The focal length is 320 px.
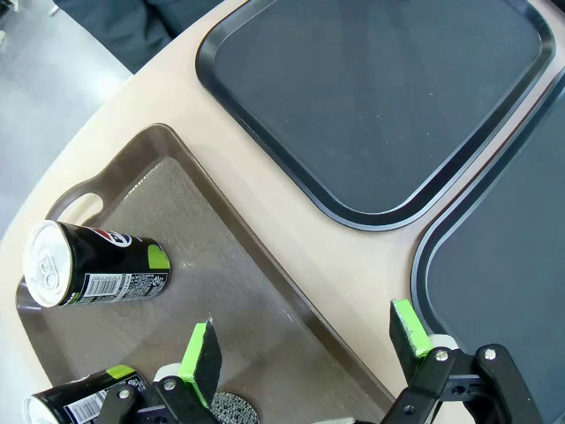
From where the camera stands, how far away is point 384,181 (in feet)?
0.792

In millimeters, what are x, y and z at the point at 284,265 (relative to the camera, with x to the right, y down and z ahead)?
(-3, 29, 249)

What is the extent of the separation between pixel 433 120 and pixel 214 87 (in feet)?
0.650

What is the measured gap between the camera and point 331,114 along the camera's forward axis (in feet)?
0.831

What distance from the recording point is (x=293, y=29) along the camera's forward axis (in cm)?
26.9

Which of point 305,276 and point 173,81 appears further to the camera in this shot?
point 173,81

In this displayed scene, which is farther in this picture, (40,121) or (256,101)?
(40,121)

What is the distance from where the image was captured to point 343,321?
0.237m

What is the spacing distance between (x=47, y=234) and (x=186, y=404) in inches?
5.49

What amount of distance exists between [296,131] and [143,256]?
0.156m

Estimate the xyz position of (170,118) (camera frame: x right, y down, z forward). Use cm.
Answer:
(-11.3, -10.5, 27.9)

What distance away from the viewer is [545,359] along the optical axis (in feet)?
0.666

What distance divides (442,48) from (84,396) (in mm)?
424

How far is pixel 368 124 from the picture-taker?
248 mm

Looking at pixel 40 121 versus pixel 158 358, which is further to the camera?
pixel 40 121

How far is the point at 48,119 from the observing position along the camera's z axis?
3.530ft

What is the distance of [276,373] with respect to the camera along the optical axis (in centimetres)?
23.7
